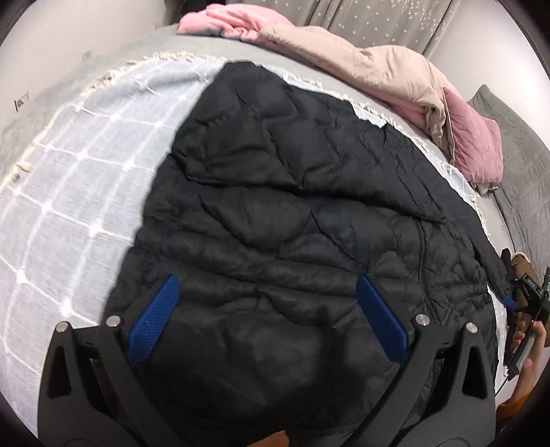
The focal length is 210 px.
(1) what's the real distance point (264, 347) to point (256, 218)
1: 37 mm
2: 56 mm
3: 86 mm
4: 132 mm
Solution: 3: 86 mm
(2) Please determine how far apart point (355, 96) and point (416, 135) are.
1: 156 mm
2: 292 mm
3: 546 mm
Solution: 2: 292 mm
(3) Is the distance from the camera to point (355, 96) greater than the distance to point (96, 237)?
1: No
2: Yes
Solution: 2: Yes
